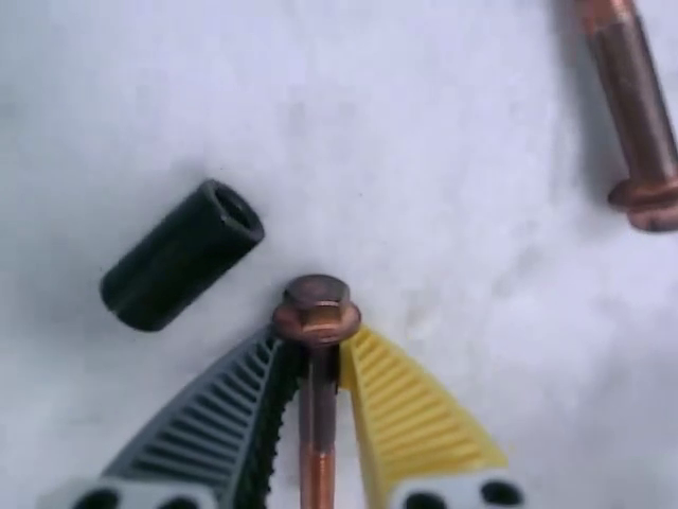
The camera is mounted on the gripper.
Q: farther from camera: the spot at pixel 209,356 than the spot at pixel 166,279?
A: Yes.
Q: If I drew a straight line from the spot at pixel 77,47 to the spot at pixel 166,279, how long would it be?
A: The actual distance between the spot at pixel 77,47 and the spot at pixel 166,279 is close to 5.2 cm.
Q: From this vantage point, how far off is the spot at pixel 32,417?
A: From the viewpoint of this photo, the spot at pixel 32,417 is 13.2 cm away.
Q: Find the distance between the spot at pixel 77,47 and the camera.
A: Looking through the camera, the spot at pixel 77,47 is about 10.0 cm away.
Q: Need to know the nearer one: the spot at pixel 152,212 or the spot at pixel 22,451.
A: Of the spot at pixel 152,212 and the spot at pixel 22,451, the lower depth value goes to the spot at pixel 152,212.
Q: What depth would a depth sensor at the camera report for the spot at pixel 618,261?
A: In camera coordinates, the spot at pixel 618,261 has a depth of 12.0 cm.
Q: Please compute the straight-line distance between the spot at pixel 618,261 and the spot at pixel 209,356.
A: The distance of the spot at pixel 618,261 from the spot at pixel 209,356 is about 10.8 cm.
